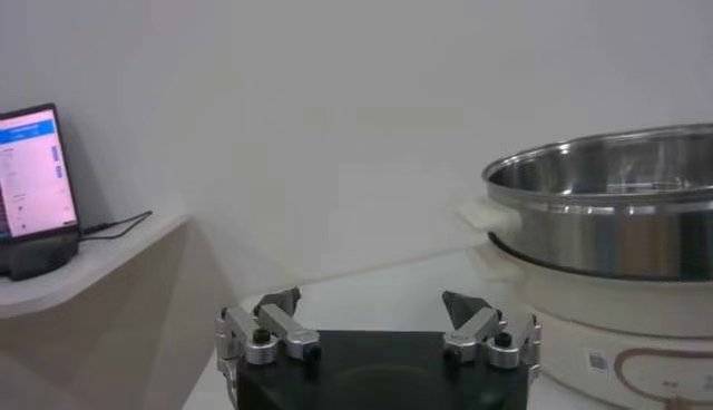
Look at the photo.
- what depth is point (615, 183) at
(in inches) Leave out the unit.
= 19.5
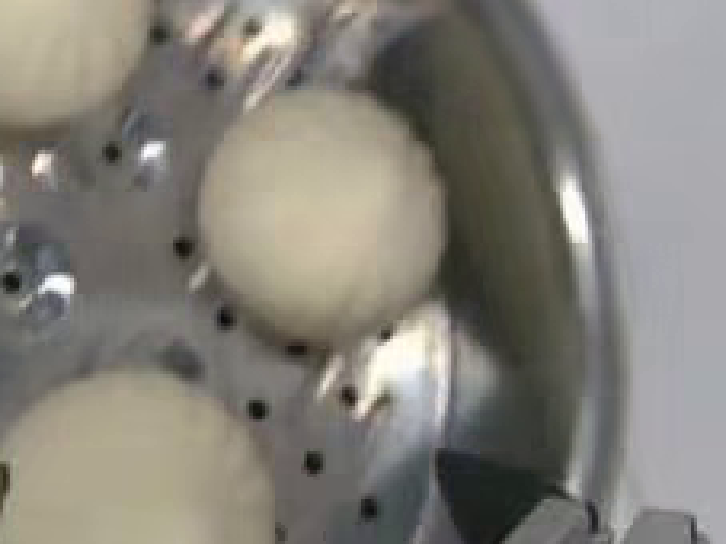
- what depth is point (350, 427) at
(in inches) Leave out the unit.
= 12.8
